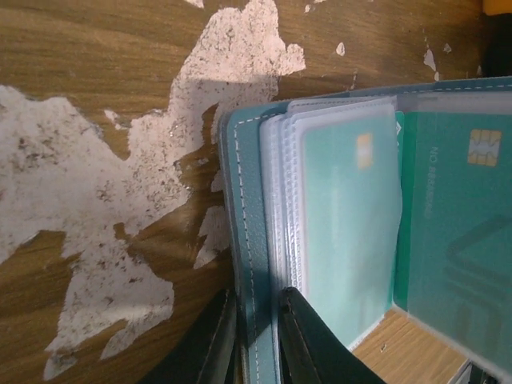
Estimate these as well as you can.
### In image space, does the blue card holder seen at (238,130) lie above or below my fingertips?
Above.

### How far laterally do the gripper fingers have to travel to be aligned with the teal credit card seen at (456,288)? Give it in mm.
72 mm right.

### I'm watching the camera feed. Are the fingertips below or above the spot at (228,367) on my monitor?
Above.

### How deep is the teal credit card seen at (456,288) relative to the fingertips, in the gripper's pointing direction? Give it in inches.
0.6 in.

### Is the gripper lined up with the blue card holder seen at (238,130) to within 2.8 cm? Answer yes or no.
No.

